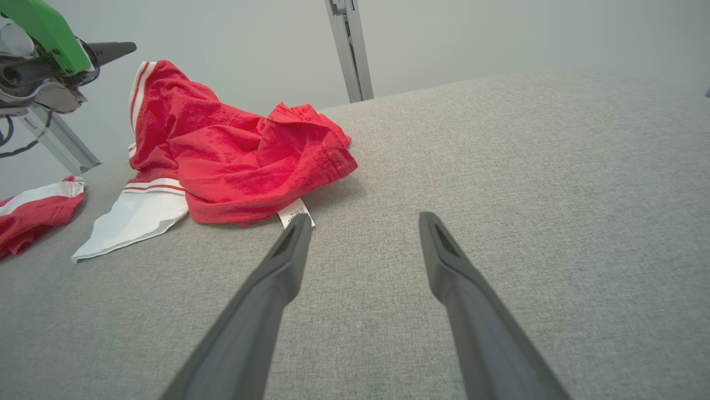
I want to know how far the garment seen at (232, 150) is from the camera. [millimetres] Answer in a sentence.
Along the camera's viewing axis, the garment seen at (232, 150) is 345 millimetres out.
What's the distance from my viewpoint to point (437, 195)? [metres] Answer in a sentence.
From where the picture was taken, point (437, 195) is about 0.239 metres away.
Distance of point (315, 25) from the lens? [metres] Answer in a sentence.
Seen from the camera, point (315, 25) lies at a depth of 0.694 metres.
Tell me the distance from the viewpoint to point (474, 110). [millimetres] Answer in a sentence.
In camera coordinates, point (474, 110) has a depth of 340 millimetres.
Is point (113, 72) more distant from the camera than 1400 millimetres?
No
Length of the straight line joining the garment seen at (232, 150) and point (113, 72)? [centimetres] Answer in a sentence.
The straight-line distance between the garment seen at (232, 150) and point (113, 72) is 77.5 centimetres.
